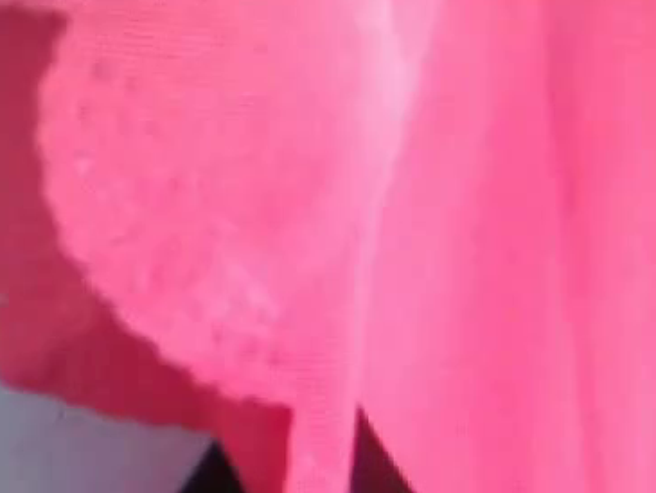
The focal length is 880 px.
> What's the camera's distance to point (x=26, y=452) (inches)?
6.6
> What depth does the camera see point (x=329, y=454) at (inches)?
3.9
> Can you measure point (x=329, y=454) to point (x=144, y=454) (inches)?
3.7
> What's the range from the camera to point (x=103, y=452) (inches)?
6.9
